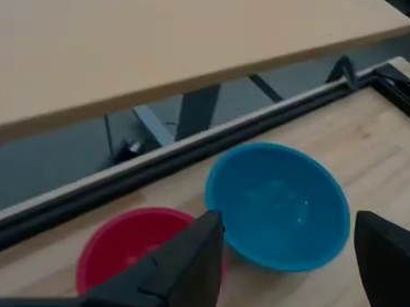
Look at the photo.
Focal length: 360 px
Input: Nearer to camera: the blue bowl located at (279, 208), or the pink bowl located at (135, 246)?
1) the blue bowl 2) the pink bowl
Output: 2) the pink bowl
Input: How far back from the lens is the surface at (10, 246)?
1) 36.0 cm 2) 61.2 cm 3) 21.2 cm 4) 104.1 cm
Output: 1) 36.0 cm
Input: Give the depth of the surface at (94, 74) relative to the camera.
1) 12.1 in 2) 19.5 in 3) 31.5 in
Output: 2) 19.5 in
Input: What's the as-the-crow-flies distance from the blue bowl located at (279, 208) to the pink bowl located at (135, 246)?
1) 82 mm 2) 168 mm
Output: 2) 168 mm
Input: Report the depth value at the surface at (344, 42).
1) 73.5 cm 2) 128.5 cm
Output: 1) 73.5 cm
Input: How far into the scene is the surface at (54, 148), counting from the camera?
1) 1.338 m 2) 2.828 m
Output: 1) 1.338 m
